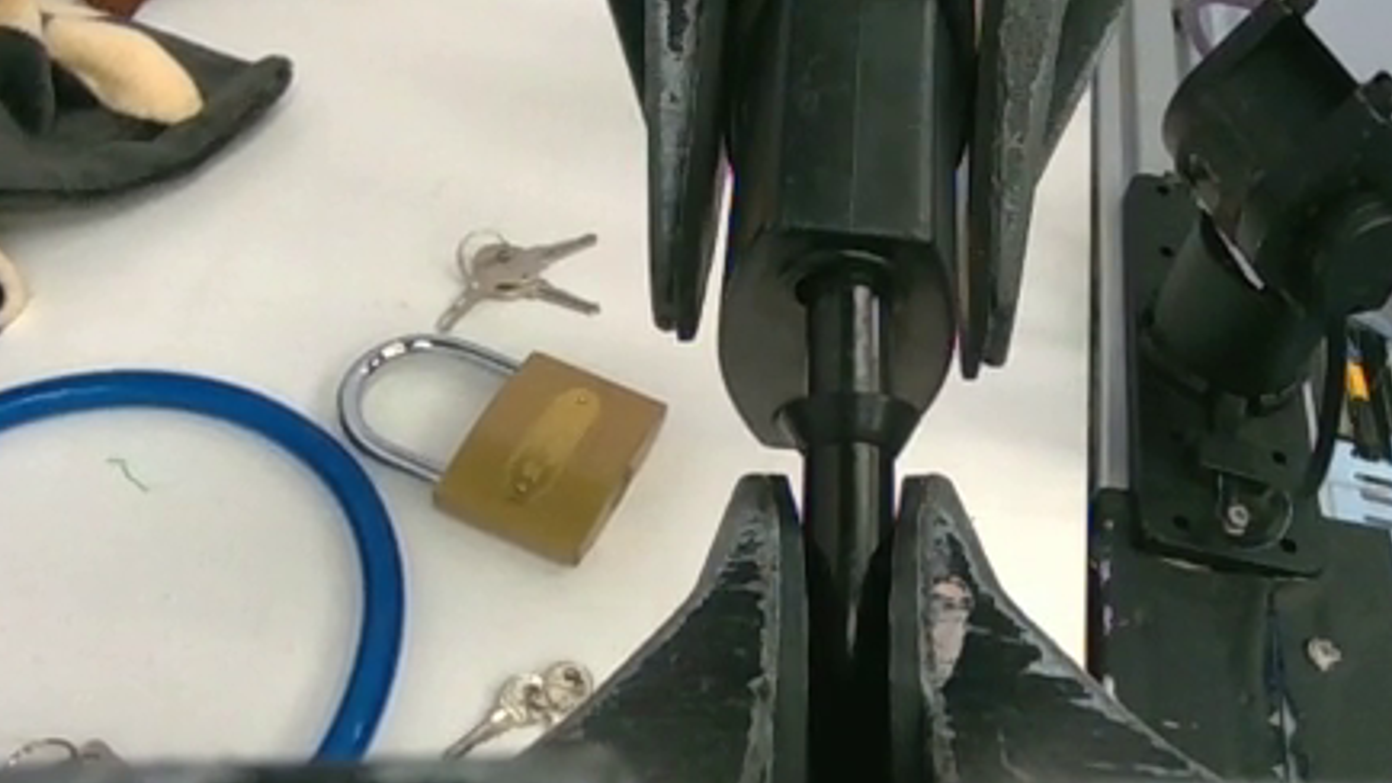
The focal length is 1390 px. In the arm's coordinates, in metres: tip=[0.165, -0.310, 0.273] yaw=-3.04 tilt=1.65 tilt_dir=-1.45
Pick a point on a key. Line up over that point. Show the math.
Key: pixel (521, 694)
Where the gripper would land: (859, 503)
Offset right in the picture ≈ -0.059 m
Offset up in the picture ≈ 0.113 m (measured parallel to the ground, though from here the point appears below the landing spot)
Picture right, in the arm's axes = (cos(yaw), sin(yaw)) = (cos(-3.04), sin(-3.04)) = (-0.995, -0.101)
Picture up, in the arm's axes = (-sin(yaw), cos(yaw)) = (0.101, -0.995)
Move = offset right * picture right + offset up * picture up = -0.059 * (-0.995, -0.101) + 0.113 * (0.101, -0.995) = (0.070, -0.106) m
New position = tip + move = (0.165, -0.310) + (0.070, -0.106) = (0.235, -0.416) m
Distance to move = sqrt(0.070^2 + (-0.106)^2) = 0.127 m
Lined up to begin with (within 0.02 m)? 0.127 >= 0.02, so no
